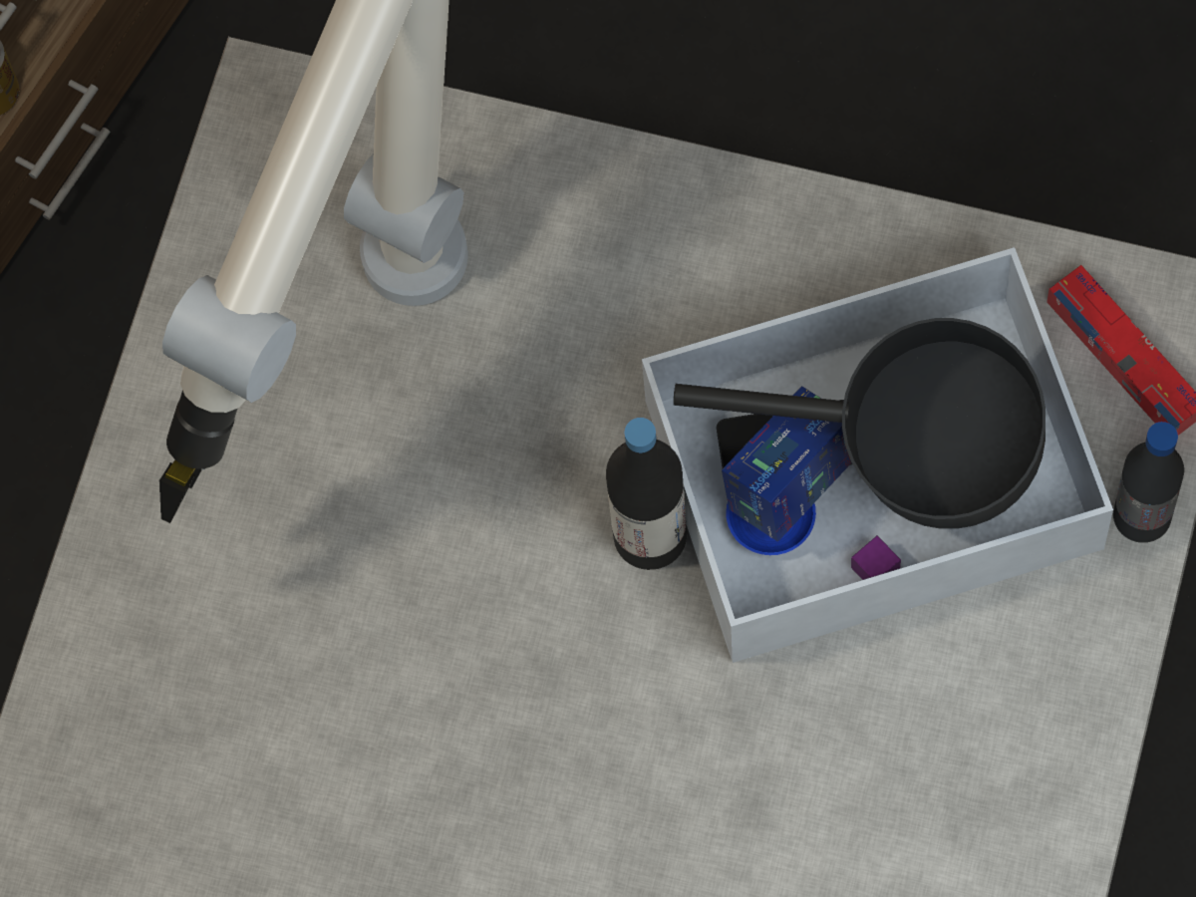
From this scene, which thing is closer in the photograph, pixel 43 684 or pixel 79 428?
pixel 43 684

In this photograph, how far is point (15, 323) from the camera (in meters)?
5.041

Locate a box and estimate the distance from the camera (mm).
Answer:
[784, 470], 3944 mm

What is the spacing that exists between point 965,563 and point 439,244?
2.091 ft

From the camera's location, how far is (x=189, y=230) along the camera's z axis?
4218 mm

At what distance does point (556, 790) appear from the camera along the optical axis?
3.983 m

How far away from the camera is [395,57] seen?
3807 millimetres

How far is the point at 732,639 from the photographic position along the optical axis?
12.957 feet

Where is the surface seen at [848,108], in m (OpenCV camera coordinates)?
(0.324, -0.440, 5.095)

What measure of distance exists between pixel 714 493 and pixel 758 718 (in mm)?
245

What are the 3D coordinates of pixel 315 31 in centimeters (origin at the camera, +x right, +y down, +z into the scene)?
(-37.0, -54.7, 516.8)

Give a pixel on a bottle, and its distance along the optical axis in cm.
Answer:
[1149,485], 390.6 cm

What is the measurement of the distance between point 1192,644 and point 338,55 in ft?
5.417

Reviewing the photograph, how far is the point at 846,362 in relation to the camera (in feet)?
13.545

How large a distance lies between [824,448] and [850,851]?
40.5 centimetres

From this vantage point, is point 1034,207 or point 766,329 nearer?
point 766,329

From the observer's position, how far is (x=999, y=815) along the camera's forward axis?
395.4 cm

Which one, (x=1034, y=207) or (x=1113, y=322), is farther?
(x=1034, y=207)

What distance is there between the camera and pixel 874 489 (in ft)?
12.702
